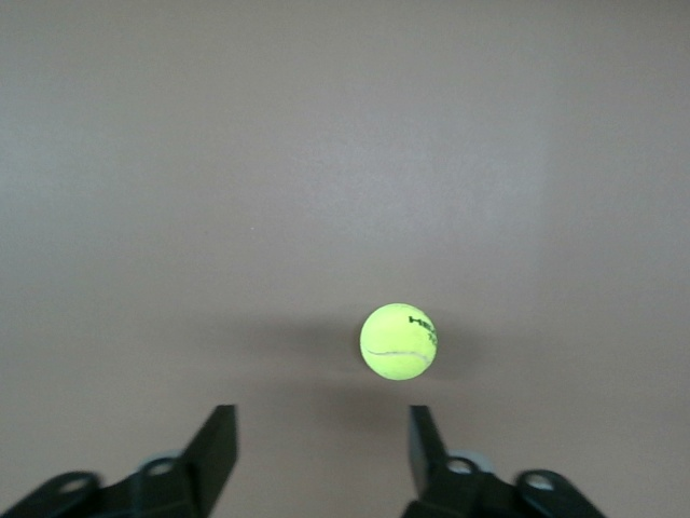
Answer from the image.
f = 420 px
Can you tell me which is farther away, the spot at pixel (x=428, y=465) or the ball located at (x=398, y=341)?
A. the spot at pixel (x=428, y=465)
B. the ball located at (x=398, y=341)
B

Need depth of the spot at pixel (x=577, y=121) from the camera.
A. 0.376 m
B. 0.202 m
A

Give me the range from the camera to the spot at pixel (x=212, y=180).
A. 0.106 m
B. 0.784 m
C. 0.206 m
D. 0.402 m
D

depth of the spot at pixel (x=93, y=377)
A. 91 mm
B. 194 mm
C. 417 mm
C

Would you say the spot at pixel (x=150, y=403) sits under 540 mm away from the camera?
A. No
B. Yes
B

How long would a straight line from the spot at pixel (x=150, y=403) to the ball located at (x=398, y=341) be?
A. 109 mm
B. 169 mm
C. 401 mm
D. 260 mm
D

